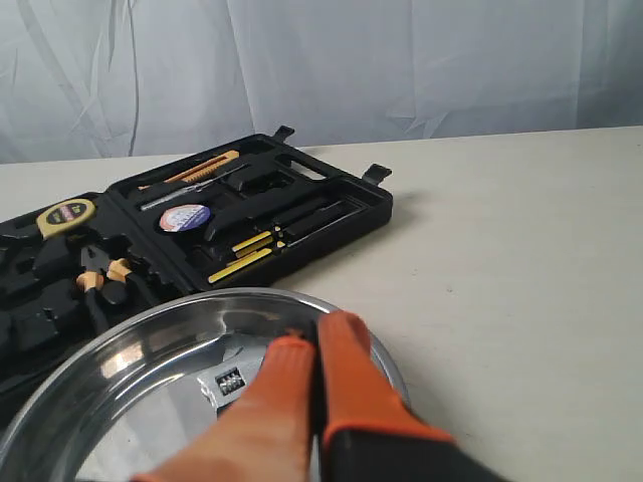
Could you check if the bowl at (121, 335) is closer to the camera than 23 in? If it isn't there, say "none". yes
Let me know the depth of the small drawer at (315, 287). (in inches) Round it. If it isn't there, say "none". none
